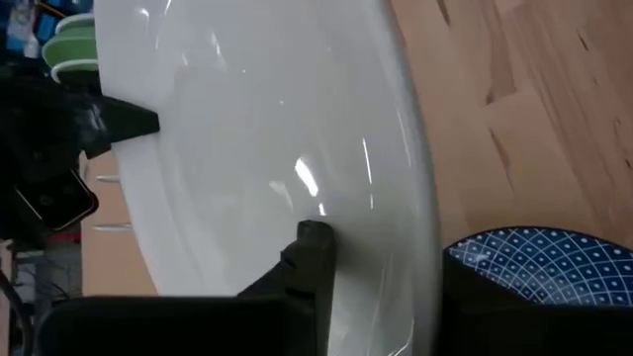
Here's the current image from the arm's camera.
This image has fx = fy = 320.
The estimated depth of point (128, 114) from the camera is 7 inches.
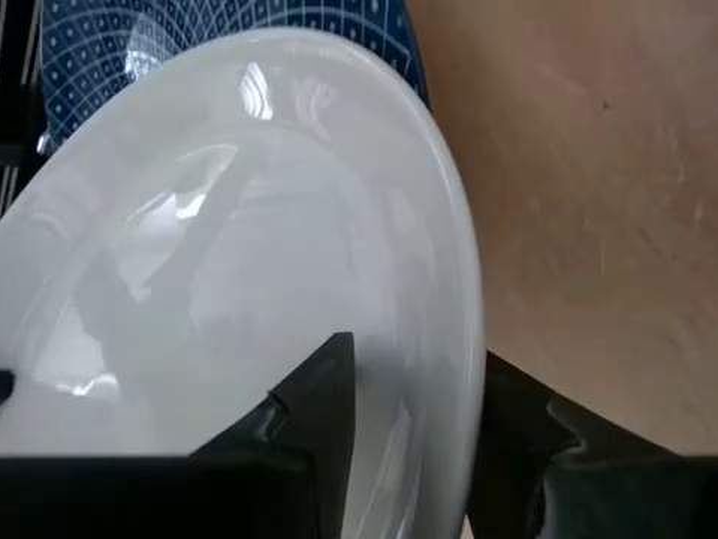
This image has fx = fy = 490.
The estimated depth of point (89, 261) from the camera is 7 inches.
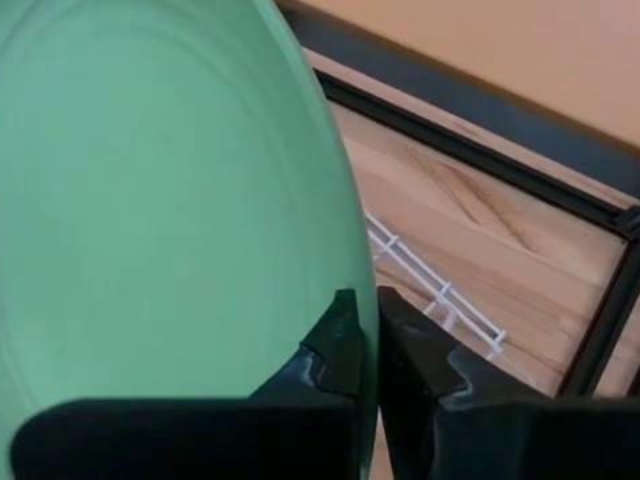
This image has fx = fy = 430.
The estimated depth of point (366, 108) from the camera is 19 inches.
